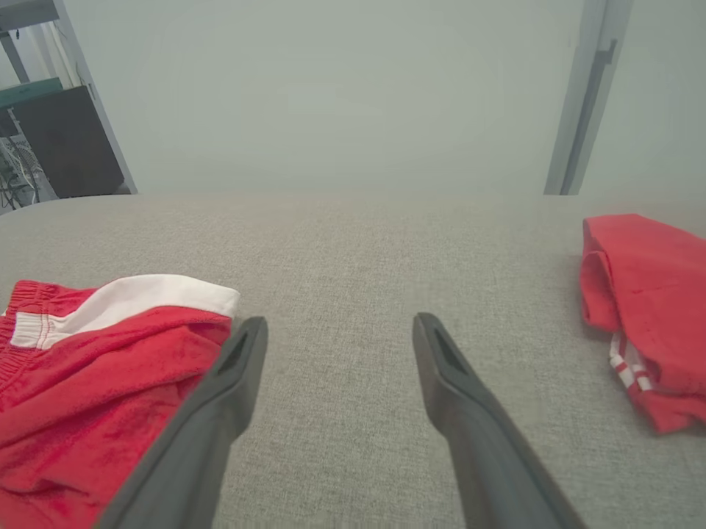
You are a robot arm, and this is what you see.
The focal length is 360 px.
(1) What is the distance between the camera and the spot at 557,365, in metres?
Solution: 0.217m
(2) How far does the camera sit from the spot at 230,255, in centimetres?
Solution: 34.6cm
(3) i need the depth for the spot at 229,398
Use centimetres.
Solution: 7.7cm
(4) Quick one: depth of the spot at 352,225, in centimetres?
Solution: 38.5cm
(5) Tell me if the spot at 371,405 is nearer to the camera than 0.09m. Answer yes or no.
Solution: no
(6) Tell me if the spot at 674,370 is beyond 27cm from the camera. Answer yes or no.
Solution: no
